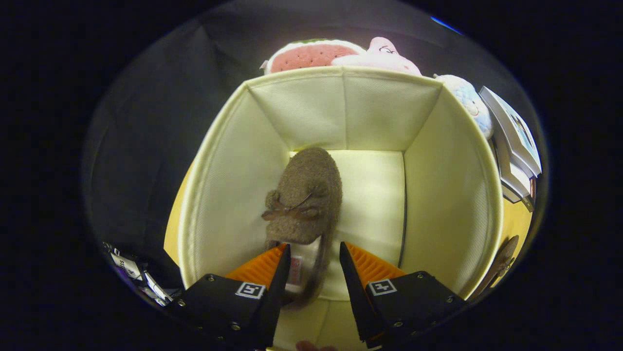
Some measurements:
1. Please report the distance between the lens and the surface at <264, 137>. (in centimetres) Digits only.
15.8
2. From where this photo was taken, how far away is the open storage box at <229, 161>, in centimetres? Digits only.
11.1
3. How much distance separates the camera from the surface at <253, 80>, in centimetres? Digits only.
10.7
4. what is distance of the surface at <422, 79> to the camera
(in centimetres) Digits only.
8.2
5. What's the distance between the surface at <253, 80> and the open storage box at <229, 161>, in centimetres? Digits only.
8.6
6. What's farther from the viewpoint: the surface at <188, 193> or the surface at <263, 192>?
surface at <263, 192>
